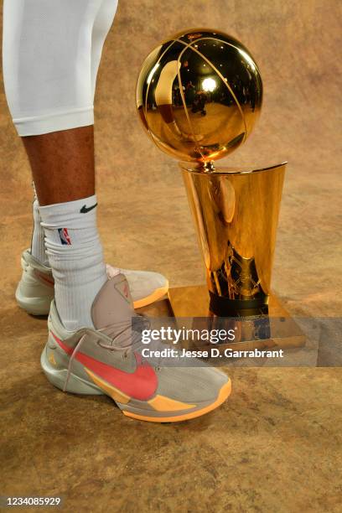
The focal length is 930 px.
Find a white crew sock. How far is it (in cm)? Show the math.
Position in the image: (75, 259)
Endpoints: (69, 202), (78, 328)
Span in the image = sqrt((78 - 69)^2 + (328 - 202)^2) = 126 px
Real span: about 21.0 cm
Depth = focal length * real span / span in the image = 930 * 21.0 / 126 = 155.0 cm
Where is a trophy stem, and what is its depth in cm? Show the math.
Position in the image: (236, 233)
Endpoints: (231, 169), (243, 315)
Span in the image = sqrt((243 - 231)^2 + (315 - 169)^2) = 146 px
Real span: about 27.4 cm
Depth = focal length * real span / span in the image = 930 * 27.4 / 146 = 174.5 cm
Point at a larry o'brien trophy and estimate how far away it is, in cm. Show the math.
Position in the image: (199, 134)
Endpoints: (189, 31), (245, 315)
Span in the image = sqrt((245 - 189)^2 + (315 - 31)^2) = 289 px
Real span: about 52.9 cm
Depth = focal length * real span / span in the image = 930 * 52.9 / 289 = 170.2 cm
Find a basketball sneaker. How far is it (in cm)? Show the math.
Position in the image: (127, 365)
Endpoints: (49, 324), (216, 406)
Span in the image = sqrt((216 - 49)^2 + (406 - 324)^2) = 186 px
Real span: about 31.4 cm
Depth = focal length * real span / span in the image = 930 * 31.4 / 186 = 157.0 cm
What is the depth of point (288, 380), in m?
1.62
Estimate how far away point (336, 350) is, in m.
1.70
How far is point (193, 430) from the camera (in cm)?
149.8
